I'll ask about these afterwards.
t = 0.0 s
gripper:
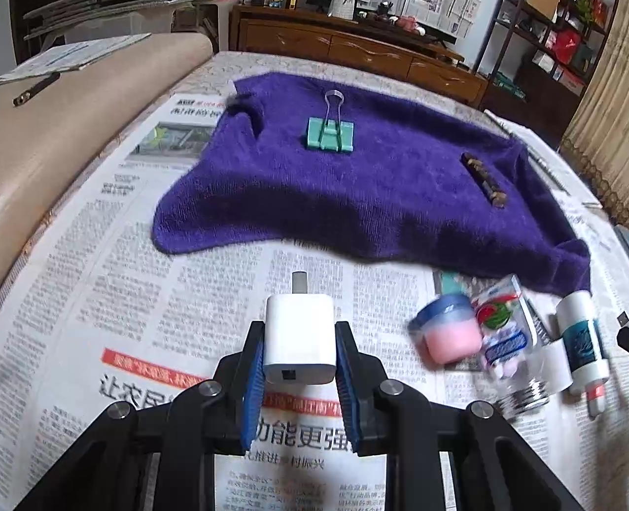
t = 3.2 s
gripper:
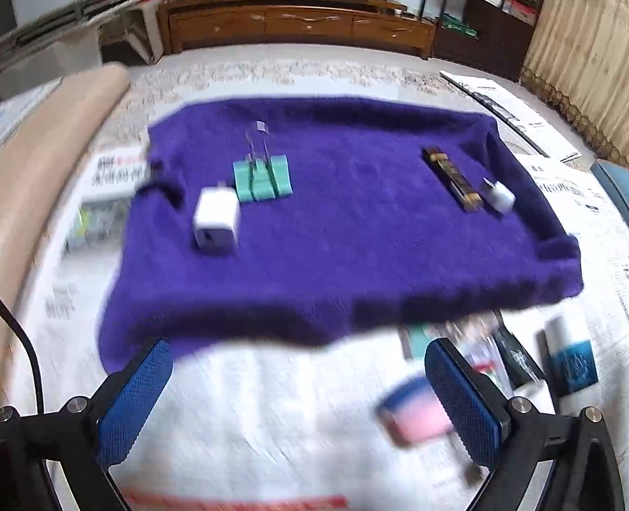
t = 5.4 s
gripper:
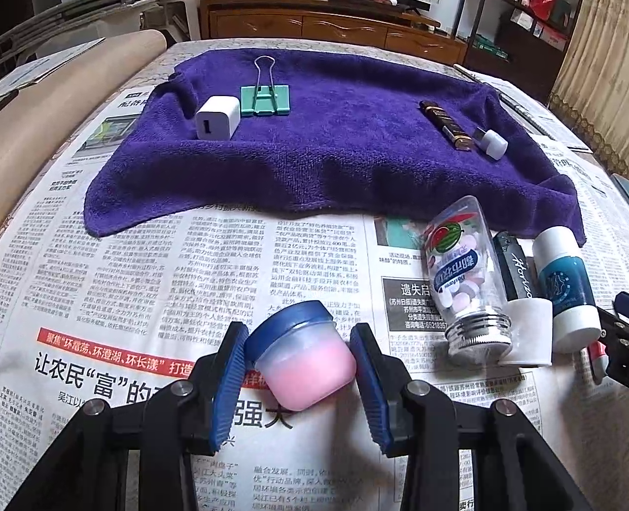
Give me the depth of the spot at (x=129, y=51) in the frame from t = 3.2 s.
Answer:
1372 millimetres
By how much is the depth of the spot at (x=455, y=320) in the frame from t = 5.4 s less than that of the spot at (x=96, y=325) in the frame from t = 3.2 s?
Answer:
34 millimetres
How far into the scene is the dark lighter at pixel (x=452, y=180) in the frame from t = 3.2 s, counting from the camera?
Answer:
249 millimetres
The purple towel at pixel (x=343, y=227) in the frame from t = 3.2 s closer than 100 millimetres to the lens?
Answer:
No
